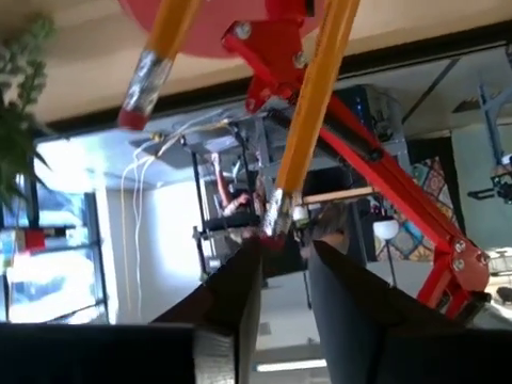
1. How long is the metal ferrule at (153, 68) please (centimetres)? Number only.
1.4
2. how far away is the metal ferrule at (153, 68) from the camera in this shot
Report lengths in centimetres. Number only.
8.1
